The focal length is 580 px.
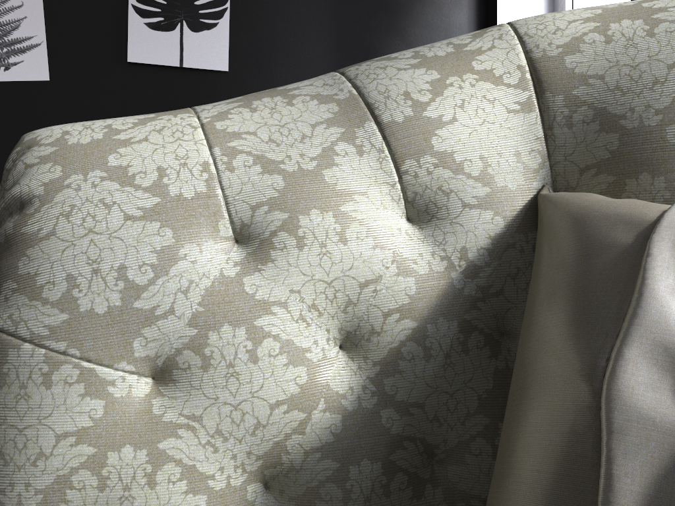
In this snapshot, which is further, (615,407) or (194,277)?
(194,277)

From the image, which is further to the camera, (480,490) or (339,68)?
(339,68)

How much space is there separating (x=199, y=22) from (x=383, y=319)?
84.2 inches

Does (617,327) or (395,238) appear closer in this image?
(617,327)

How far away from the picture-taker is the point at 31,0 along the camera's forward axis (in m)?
2.27

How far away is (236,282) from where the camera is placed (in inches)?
26.0

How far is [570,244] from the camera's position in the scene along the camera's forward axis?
0.59 meters

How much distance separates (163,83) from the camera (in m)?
2.41

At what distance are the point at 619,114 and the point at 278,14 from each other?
6.98 feet

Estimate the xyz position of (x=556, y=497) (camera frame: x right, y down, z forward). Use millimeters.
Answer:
(166, 177, 444)

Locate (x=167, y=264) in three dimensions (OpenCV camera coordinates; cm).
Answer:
(-19, 0, 64)

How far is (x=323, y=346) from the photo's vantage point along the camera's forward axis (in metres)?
0.68

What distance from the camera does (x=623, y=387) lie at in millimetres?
432

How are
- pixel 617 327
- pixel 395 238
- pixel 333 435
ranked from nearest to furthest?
pixel 617 327 → pixel 333 435 → pixel 395 238

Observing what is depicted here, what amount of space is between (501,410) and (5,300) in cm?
57

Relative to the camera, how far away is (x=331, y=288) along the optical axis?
68cm

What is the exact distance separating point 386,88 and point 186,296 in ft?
1.23

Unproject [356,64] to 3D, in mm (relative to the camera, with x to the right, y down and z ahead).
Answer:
(28, -293, 856)

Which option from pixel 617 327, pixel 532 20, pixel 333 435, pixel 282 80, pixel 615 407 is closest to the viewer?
pixel 615 407

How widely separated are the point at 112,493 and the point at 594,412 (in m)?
0.47

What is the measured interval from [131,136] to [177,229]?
15cm

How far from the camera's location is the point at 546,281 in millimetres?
588

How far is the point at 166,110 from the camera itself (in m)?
2.42
